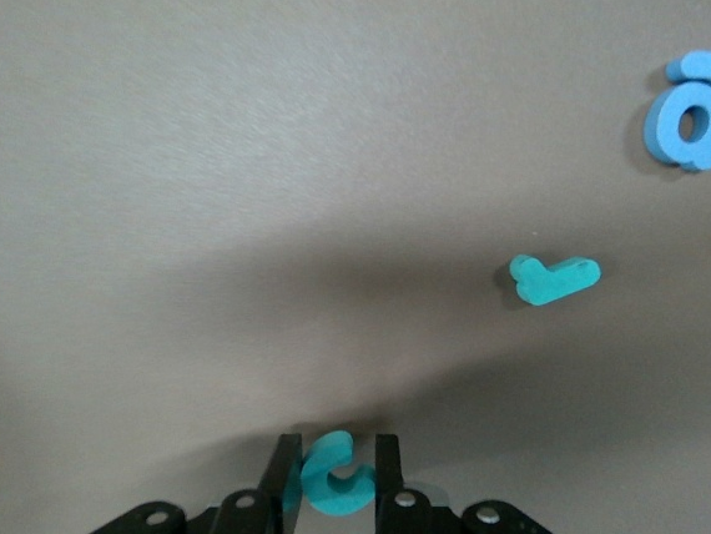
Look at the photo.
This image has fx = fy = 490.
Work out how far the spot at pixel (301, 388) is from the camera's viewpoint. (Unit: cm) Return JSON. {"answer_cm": 16.2}
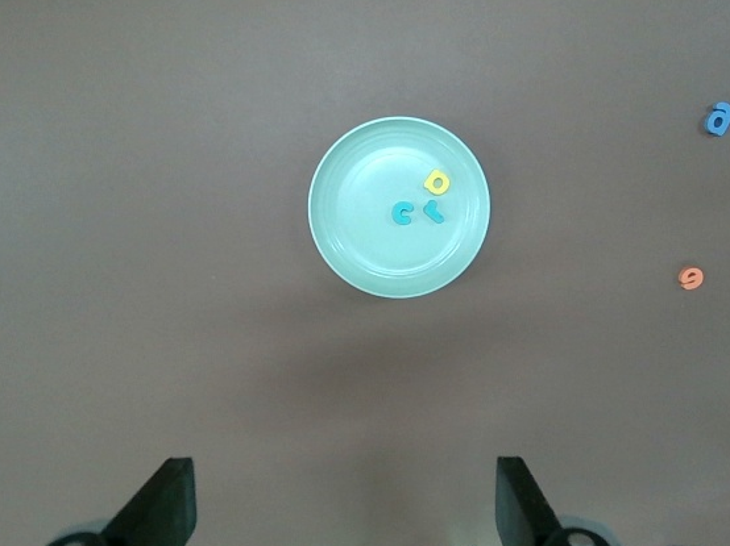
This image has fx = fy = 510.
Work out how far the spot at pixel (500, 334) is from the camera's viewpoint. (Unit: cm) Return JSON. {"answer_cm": 60.7}
